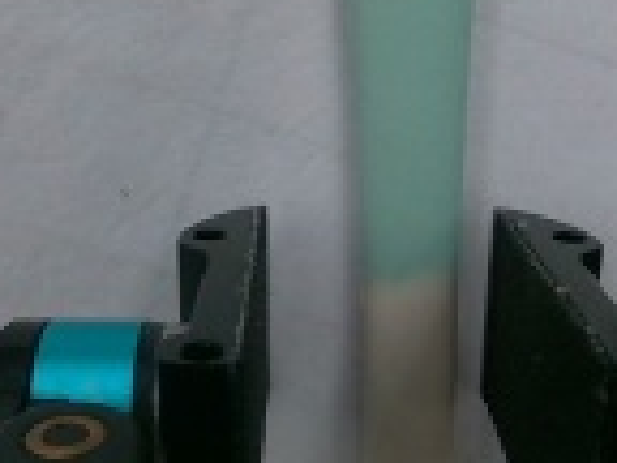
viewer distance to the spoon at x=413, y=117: 107 millimeters
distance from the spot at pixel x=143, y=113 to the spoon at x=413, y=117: 31 millimeters
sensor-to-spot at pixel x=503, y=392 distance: 92 millimeters
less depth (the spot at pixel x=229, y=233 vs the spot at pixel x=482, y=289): The spot at pixel x=229, y=233
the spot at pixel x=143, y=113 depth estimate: 106 millimeters
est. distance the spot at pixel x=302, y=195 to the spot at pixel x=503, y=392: 33 millimeters
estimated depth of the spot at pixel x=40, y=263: 106 millimeters
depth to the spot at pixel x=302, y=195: 108 millimeters
